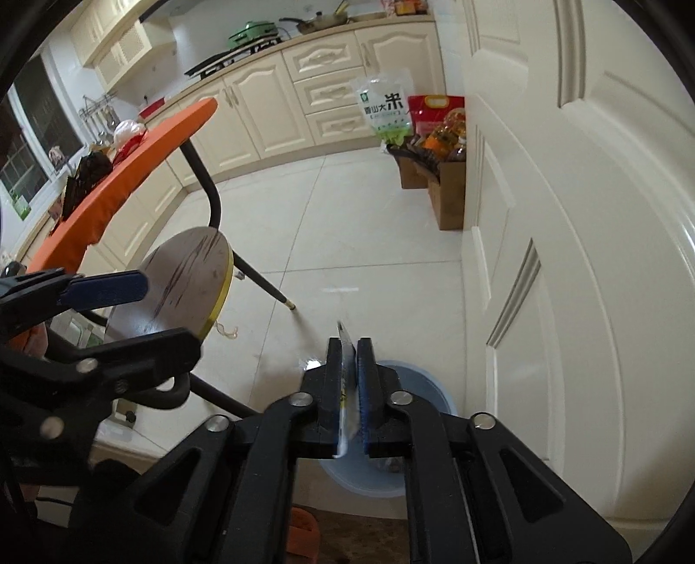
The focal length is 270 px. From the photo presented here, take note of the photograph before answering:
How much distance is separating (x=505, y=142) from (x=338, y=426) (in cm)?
34.9

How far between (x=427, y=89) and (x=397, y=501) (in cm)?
168.5

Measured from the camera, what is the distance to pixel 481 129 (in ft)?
1.211

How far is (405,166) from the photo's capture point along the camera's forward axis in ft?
3.500

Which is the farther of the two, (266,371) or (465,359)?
(266,371)

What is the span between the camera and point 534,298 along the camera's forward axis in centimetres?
23.6

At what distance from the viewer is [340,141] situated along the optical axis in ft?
4.774

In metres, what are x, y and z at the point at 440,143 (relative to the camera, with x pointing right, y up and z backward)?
(0.326, 0.458, -0.792)

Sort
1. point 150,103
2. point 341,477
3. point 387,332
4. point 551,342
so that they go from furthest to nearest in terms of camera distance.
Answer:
point 150,103 → point 387,332 → point 341,477 → point 551,342

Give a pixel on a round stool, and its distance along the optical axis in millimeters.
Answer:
[187,282], 412 millimeters

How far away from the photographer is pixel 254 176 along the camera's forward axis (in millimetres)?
1626

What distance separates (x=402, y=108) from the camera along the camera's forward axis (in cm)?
113.4

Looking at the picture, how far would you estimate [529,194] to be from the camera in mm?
216

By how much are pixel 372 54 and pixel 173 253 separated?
4.210 ft

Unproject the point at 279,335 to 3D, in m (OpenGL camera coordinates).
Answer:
(-0.216, -0.189, -0.847)

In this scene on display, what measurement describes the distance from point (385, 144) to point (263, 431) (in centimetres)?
154.1

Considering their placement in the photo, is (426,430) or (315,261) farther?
(315,261)

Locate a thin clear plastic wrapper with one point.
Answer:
(346, 391)

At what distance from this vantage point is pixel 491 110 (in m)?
0.282
